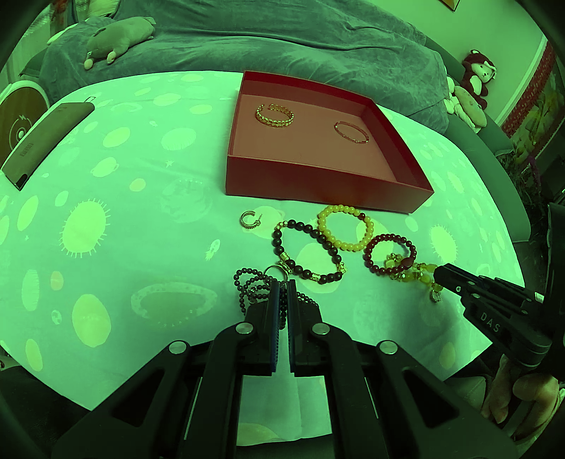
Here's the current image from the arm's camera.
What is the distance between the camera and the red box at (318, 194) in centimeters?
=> 21.5 cm
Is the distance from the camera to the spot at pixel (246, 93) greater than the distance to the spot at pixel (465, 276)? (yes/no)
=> Yes
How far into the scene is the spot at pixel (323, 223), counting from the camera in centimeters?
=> 21.3 cm
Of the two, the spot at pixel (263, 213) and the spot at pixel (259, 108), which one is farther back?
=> The spot at pixel (259, 108)
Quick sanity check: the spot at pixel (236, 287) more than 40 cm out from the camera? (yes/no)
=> No
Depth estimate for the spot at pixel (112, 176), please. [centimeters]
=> 18.8 cm
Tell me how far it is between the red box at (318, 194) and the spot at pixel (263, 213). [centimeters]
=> 5.8 cm
